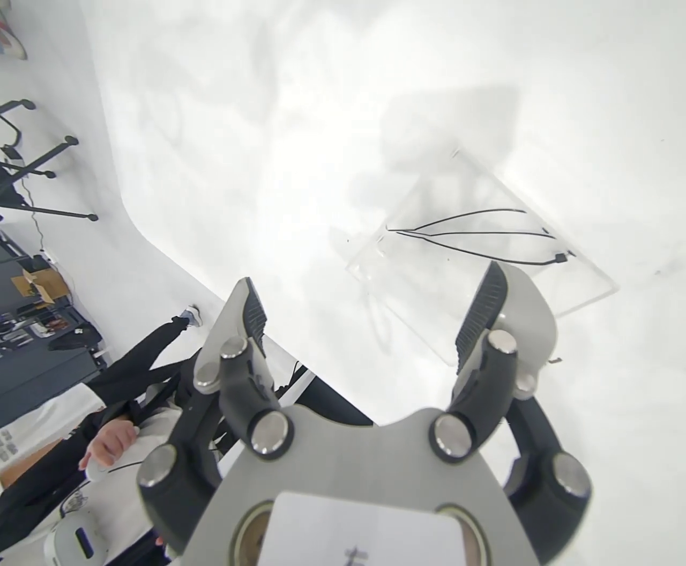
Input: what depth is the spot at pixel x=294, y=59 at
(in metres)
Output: 0.154 metres
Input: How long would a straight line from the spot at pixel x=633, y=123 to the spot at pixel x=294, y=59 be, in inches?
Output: 7.3 inches
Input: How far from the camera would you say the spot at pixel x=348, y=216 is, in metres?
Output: 0.188 metres
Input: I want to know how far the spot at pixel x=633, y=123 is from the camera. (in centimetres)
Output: 10.7 centimetres
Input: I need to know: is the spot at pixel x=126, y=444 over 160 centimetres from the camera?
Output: no
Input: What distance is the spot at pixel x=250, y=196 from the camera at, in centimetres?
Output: 22.1 centimetres
